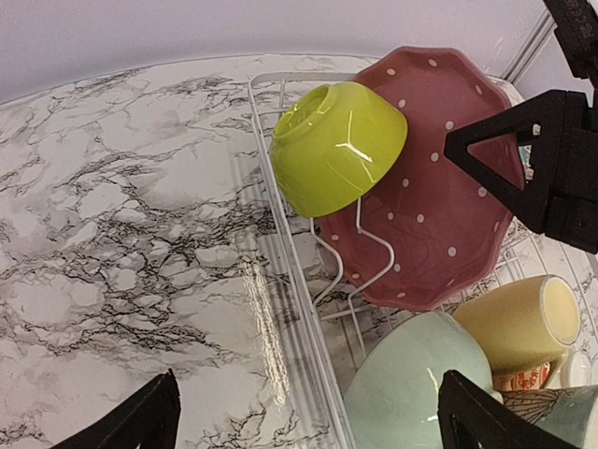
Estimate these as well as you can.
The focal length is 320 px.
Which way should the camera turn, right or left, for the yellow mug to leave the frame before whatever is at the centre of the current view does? Left.
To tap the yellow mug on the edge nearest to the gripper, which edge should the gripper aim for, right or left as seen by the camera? Left.
